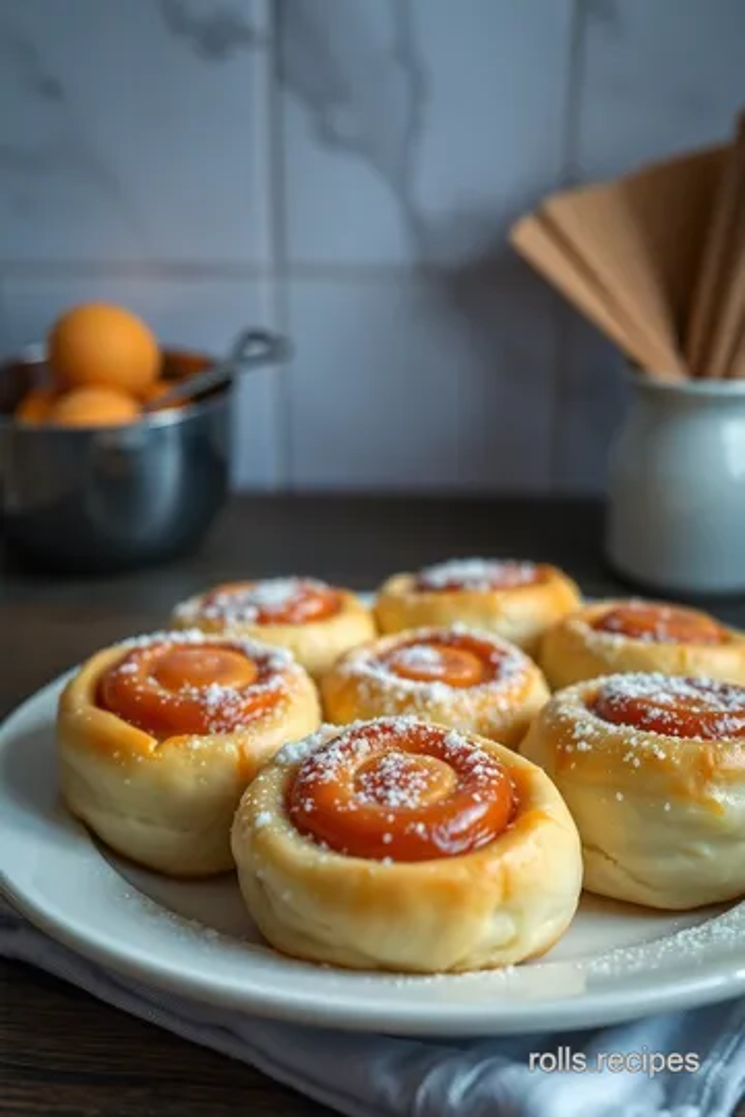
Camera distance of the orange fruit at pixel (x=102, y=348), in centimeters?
75.9 centimeters

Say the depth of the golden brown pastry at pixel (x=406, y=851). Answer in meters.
0.466 meters

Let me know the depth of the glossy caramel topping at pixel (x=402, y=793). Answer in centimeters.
48.0 centimeters

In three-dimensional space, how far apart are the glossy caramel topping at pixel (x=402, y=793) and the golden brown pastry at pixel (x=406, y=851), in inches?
0.8 inches

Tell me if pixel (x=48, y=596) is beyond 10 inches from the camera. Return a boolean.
True

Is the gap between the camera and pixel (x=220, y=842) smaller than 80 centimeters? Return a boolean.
True

